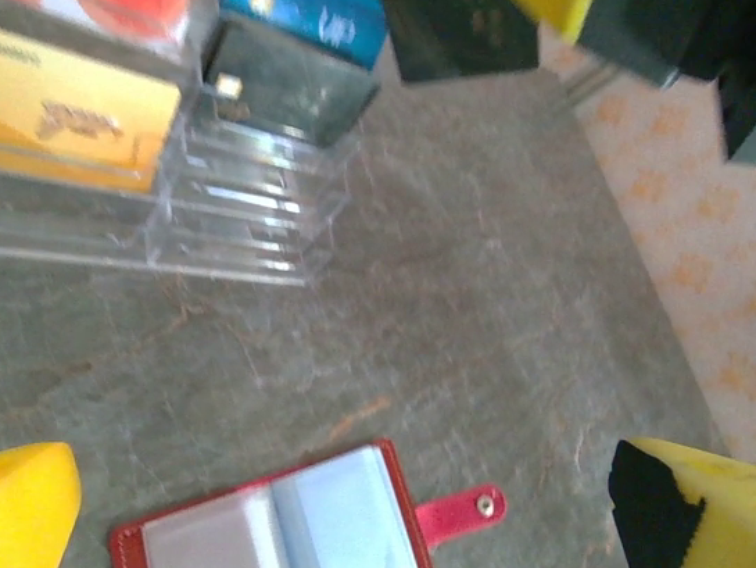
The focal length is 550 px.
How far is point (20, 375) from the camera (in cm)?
21.7
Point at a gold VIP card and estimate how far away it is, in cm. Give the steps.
Position in the image: (27, 106)
Opposite edges: (25, 174), (64, 52)
Size in pixels = sqrt((64 - 25)^2 + (174 - 52)^2) = 128 px
Actual size: about 5.4 cm
Depth = focal length * actual size / size in pixels = 550 * 5.4 / 128 = 23.2 cm
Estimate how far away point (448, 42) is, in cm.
20.1
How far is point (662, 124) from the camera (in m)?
0.783
